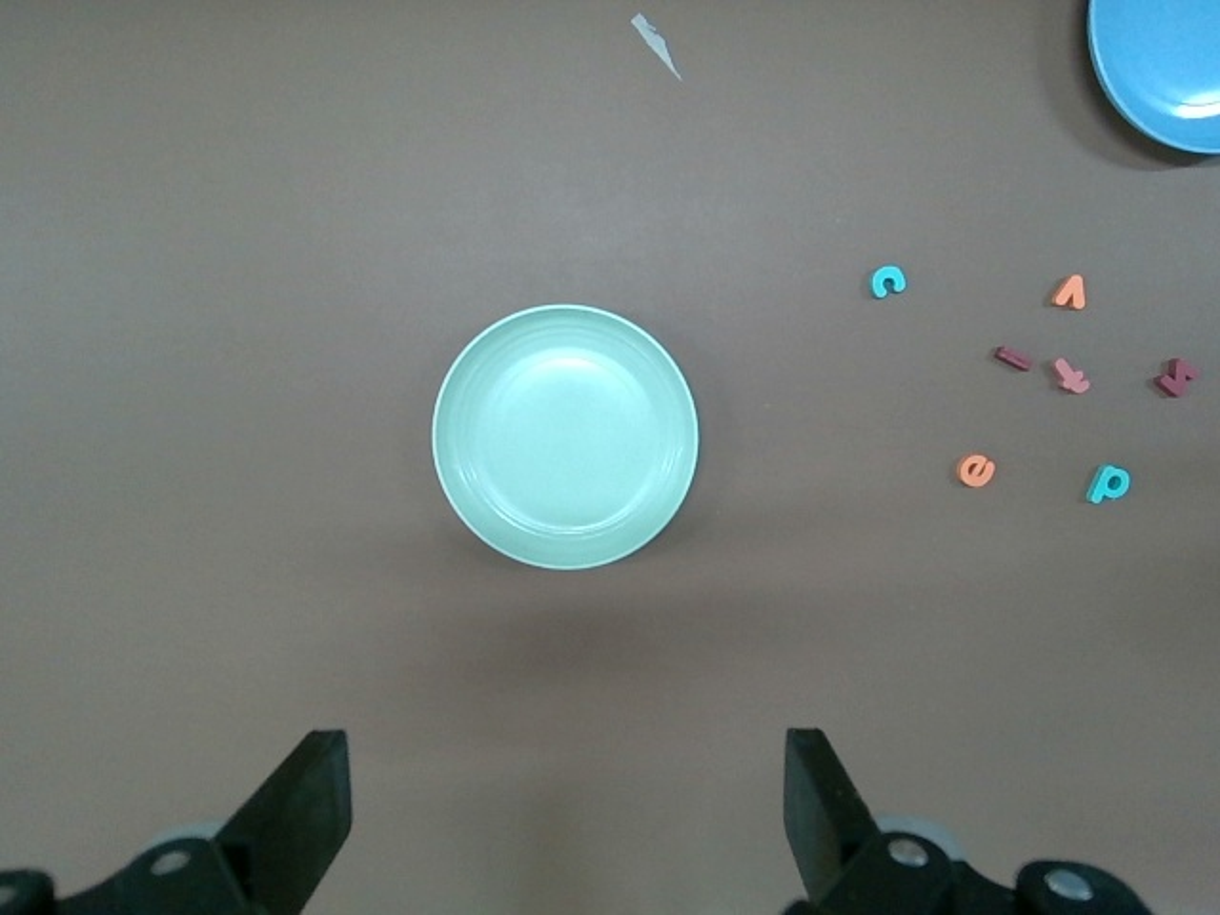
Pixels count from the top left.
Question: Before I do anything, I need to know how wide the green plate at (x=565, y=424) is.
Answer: About 195 mm

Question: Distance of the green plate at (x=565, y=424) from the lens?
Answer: About 566 mm

